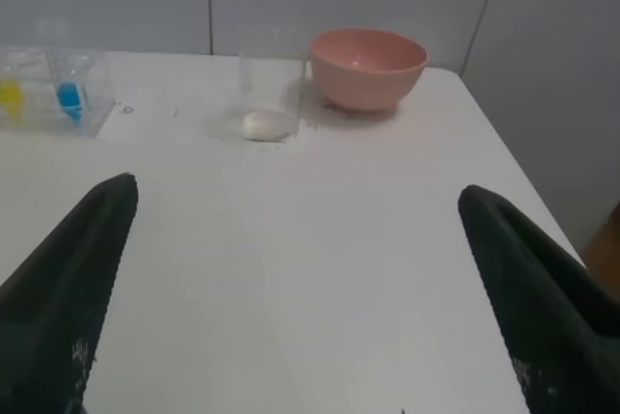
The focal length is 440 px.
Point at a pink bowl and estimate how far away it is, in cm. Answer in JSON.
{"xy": [346, 53], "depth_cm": 60.3}
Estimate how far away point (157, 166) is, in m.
0.464
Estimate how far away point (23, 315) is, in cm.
7.6
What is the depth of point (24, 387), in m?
0.066
